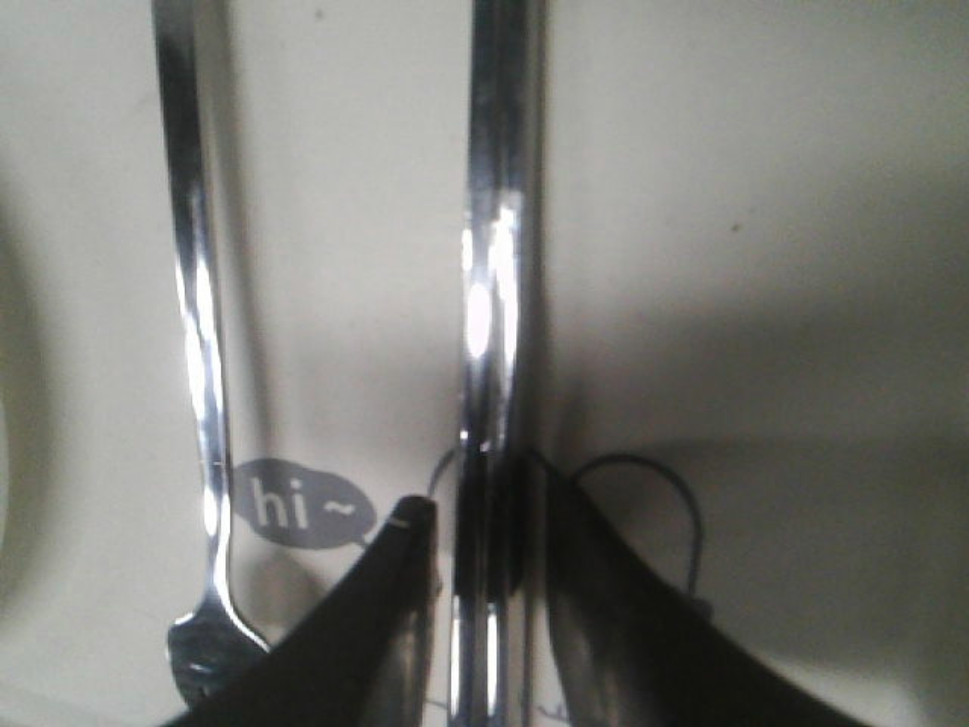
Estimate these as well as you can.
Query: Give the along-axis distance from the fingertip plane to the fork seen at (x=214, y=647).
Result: ~0.5 inches
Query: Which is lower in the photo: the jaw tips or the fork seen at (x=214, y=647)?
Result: the fork seen at (x=214, y=647)
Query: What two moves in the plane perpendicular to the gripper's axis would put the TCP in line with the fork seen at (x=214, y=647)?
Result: 2.0 inches left / 1.2 inches down
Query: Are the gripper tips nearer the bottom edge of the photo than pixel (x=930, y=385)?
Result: yes
